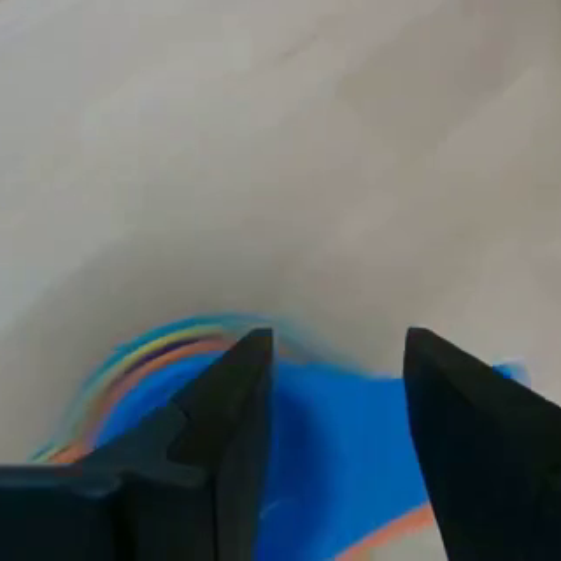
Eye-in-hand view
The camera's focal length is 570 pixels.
(1) To aim the TCP right at the blue cup at (x=330, y=454), is that up or down in the image? Answer in a sentence.
Solution: That's a move down.
